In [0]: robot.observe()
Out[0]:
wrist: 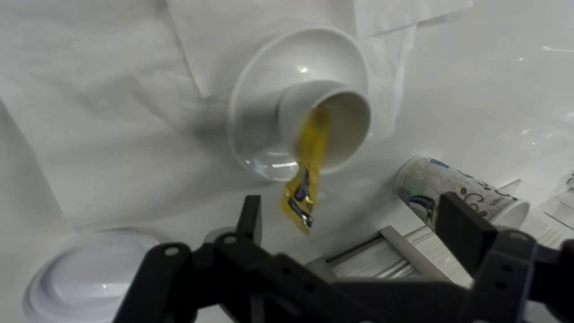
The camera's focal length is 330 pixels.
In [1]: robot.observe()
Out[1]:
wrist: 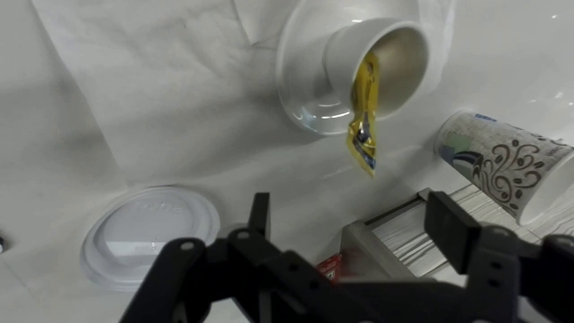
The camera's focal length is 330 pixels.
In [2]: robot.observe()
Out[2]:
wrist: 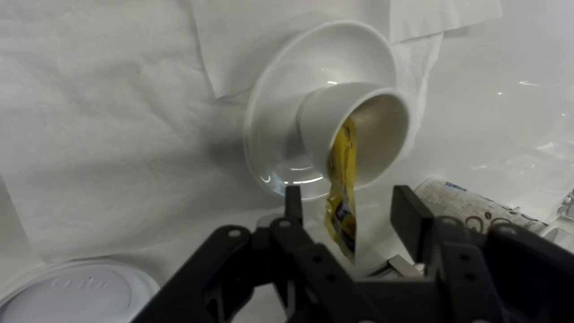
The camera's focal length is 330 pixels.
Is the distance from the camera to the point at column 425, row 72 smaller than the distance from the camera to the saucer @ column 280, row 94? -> no
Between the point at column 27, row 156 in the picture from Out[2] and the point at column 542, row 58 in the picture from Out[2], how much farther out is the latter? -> 22.7 centimetres
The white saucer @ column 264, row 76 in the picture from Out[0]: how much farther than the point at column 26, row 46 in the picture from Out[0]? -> 6.3 centimetres
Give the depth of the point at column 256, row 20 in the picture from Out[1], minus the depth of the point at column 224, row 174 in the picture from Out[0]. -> -6.1 centimetres
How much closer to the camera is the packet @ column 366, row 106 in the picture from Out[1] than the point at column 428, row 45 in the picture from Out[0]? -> 10.5 centimetres
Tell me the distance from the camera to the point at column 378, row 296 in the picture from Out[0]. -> 9.0 centimetres
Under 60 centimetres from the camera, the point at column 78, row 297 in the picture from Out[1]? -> yes
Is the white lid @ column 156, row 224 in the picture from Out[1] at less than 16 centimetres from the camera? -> no
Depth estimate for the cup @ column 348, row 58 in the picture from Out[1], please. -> 19.7 centimetres
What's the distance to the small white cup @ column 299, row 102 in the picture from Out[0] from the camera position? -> 21.3 centimetres
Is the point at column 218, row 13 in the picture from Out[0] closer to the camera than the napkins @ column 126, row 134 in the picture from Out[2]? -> no
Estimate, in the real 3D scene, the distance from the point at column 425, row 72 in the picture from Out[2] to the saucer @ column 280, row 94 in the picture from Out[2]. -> 14.1 centimetres
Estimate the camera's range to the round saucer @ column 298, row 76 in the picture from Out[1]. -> 22.2 centimetres
